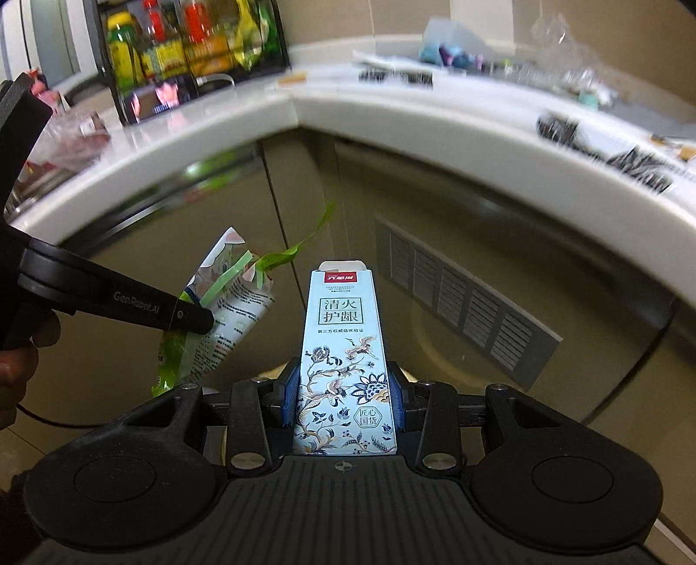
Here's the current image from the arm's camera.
> What's the depth to the pale blue toothpaste box at (344, 348)?
A. 28.0cm
B. 13.0cm
C. 6.0cm
D. 60.2cm
B.
> Where along the depth axis is the spot at pixel (504, 132), counting from the camera?
A. 8.2cm
B. 15.1cm
C. 4.5cm
B.
> Based on this photo, what's the distance between the pale blue toothpaste box at (344, 348) and the spot at pixel (164, 244)?
A. 3.3cm
B. 14.2cm
C. 29.7cm
D. 6.8cm
C.
> Please report the distance between the lens and the spot at pixel (200, 292).
A. 13.6cm
B. 8.4cm
C. 22.1cm
C.
> I'd like the distance from the camera to the spot at pixel (416, 523).
A. 2.2cm
B. 4.1cm
B.
